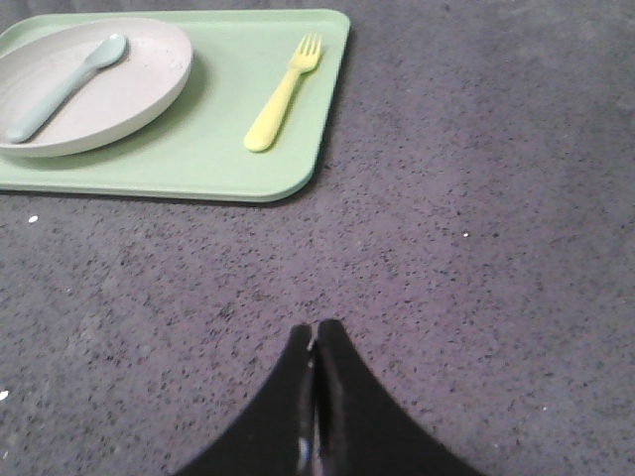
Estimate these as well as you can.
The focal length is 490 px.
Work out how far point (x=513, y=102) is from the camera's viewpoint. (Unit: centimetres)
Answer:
38.8cm
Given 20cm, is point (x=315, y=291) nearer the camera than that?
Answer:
no
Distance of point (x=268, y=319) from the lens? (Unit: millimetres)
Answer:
275mm
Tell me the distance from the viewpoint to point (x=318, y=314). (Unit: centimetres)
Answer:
27.4cm
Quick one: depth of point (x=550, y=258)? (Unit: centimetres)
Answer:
28.6cm
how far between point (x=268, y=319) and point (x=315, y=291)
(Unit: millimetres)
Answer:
32mm
